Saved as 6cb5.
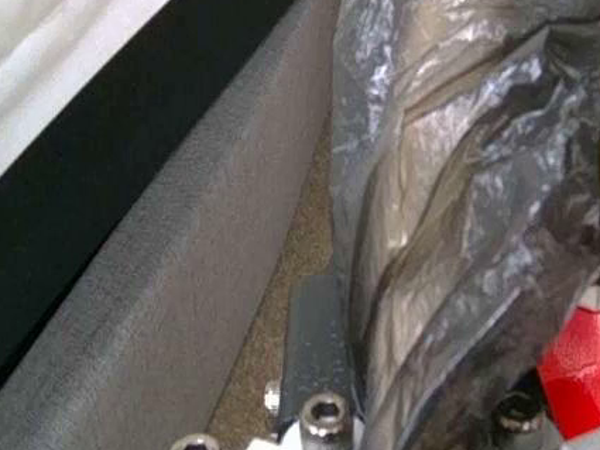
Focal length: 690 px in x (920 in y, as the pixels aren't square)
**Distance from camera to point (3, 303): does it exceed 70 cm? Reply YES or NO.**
NO

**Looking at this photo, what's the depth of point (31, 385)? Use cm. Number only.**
39.5

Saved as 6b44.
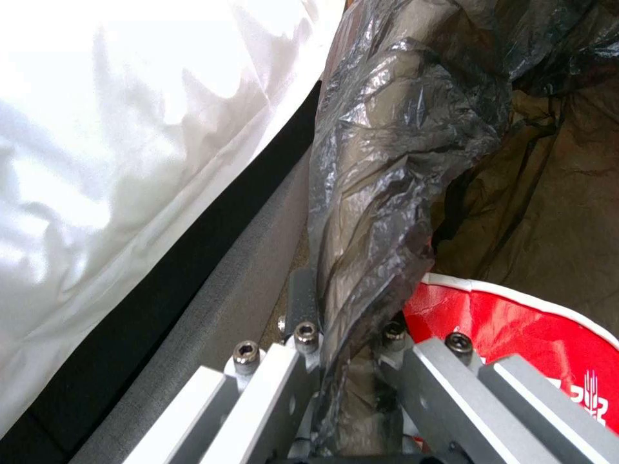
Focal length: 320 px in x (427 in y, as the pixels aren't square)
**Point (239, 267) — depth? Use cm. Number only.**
48.7

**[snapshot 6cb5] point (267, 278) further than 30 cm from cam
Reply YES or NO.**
YES

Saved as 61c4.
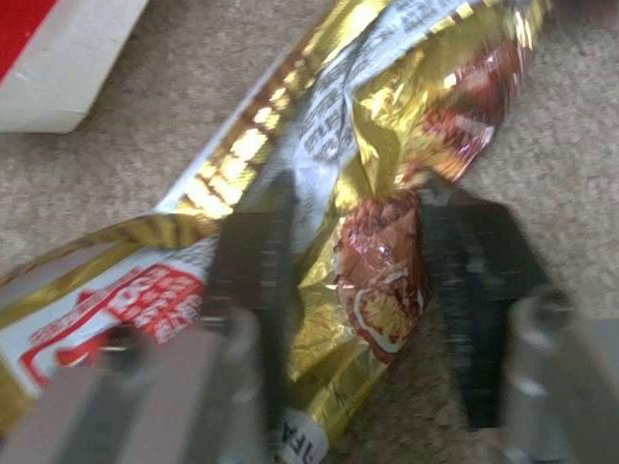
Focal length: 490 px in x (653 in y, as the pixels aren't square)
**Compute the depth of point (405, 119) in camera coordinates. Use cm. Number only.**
13.9

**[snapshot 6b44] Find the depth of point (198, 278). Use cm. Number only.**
43.5

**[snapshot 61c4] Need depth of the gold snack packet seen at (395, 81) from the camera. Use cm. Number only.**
14.0

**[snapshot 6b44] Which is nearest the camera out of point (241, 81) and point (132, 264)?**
point (132, 264)

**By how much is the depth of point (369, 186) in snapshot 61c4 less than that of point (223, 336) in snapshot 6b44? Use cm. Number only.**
31.6

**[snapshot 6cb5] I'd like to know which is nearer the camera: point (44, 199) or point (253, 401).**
point (44, 199)

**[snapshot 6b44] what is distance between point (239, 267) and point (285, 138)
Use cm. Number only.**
18.5

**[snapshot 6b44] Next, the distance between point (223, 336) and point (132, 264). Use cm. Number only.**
19.9

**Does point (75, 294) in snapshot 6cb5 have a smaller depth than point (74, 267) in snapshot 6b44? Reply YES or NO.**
NO

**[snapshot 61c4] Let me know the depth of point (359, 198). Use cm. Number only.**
13.7

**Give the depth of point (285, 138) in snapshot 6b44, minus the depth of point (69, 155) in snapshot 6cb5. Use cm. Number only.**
16.2

